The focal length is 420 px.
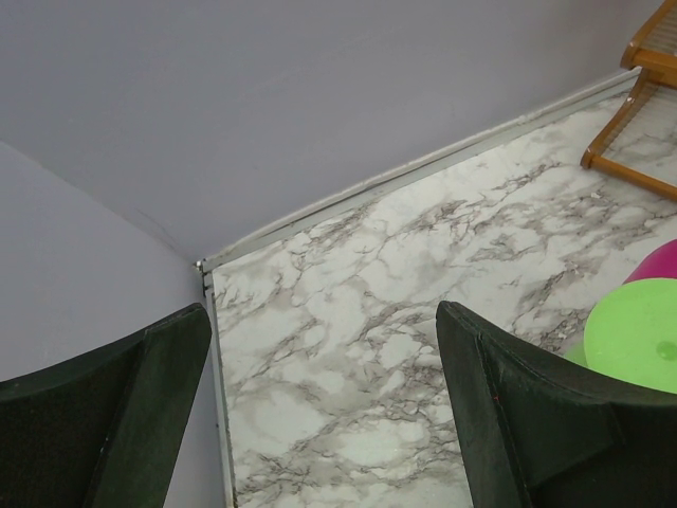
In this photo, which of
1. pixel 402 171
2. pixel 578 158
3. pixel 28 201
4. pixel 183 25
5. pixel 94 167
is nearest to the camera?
pixel 183 25

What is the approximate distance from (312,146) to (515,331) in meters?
0.381

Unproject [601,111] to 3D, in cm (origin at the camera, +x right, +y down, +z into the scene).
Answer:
(38.7, -22.1, 61.3)

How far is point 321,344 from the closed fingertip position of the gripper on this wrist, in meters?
0.461

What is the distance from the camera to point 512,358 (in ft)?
0.297

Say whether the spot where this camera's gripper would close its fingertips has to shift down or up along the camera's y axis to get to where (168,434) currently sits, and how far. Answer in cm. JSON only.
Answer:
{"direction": "down", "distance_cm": 2.9}

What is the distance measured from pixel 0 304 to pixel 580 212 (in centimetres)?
68.1

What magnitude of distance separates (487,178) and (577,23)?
23.0cm

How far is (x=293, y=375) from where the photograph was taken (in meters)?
0.590

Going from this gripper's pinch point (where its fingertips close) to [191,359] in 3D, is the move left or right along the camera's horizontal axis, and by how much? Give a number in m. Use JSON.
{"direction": "left", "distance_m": 0.040}

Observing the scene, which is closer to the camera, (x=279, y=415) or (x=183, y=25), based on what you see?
(x=183, y=25)

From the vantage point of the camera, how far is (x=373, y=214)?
668 millimetres

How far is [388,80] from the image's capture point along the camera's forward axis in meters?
0.558

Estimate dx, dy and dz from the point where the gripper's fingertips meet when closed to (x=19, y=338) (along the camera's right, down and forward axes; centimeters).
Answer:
(-30.9, 5.8, 25.2)

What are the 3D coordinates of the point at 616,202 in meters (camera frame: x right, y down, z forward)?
(0.364, -0.076, 0.546)

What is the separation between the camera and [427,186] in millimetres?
656

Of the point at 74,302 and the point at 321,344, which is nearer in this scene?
the point at 74,302

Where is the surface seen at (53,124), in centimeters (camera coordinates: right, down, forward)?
(-34.2, -16.0, 48.5)

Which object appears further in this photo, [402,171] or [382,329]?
[402,171]

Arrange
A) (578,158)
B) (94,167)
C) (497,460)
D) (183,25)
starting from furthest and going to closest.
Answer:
(578,158) > (94,167) > (183,25) > (497,460)

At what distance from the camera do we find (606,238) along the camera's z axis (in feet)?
1.740

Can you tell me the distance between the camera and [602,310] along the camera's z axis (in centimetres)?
21.5

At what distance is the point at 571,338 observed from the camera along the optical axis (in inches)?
19.39

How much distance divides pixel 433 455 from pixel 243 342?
32.0cm

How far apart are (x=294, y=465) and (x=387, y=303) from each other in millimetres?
247

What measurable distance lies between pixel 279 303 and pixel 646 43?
56.6cm

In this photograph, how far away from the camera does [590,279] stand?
51.4 centimetres
